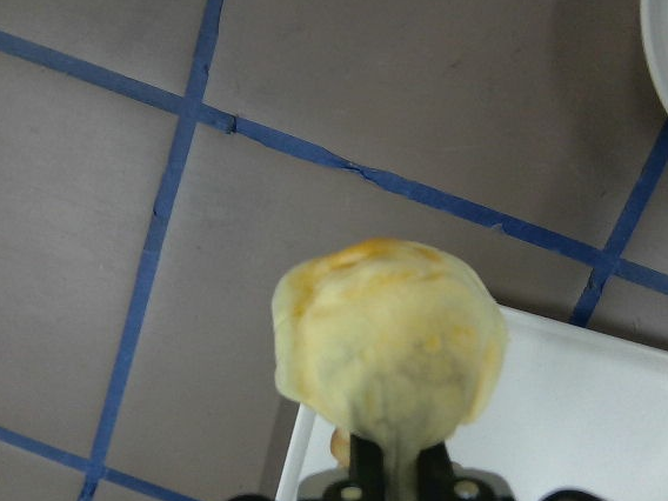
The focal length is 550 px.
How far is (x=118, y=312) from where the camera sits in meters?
0.33

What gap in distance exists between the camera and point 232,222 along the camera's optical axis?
0.31m

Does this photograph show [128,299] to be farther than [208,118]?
Yes

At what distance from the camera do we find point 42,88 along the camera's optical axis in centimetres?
30.1

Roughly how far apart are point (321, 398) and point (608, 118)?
0.22m

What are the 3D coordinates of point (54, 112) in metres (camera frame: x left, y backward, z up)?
(0.153, -0.303, 0.076)

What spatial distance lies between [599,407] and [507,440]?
55 mm

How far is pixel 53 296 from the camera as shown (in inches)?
13.01

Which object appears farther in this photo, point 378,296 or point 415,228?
point 415,228

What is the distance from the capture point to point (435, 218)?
293mm

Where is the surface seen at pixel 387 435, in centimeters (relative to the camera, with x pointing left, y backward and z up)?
(-1.3, -13.4, -4.6)

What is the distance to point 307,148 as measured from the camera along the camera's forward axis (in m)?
0.29

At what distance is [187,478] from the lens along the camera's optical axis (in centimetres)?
35.1

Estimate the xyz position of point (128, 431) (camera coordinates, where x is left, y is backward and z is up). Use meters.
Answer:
(0.129, -0.348, -0.114)

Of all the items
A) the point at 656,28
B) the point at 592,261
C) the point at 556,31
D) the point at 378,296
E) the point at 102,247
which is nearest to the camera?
the point at 378,296

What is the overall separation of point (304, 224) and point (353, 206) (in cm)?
2.9

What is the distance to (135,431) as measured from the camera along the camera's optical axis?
347 millimetres

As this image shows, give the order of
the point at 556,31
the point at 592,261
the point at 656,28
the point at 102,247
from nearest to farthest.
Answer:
the point at 656,28 → the point at 556,31 → the point at 592,261 → the point at 102,247

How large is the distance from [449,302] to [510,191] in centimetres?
16.4

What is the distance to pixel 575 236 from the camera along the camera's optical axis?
0.940ft

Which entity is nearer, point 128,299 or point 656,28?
point 656,28

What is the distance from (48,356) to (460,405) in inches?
11.45

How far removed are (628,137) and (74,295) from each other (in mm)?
320
